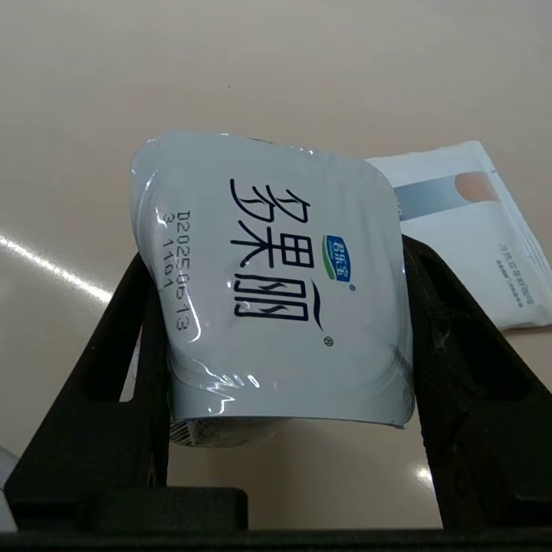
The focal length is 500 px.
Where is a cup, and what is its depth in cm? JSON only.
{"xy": [273, 284], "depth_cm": 9.8}
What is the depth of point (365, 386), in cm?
9.7
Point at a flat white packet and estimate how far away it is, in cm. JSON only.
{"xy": [481, 238], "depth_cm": 22.2}
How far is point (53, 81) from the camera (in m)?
0.24
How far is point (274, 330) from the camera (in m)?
0.10
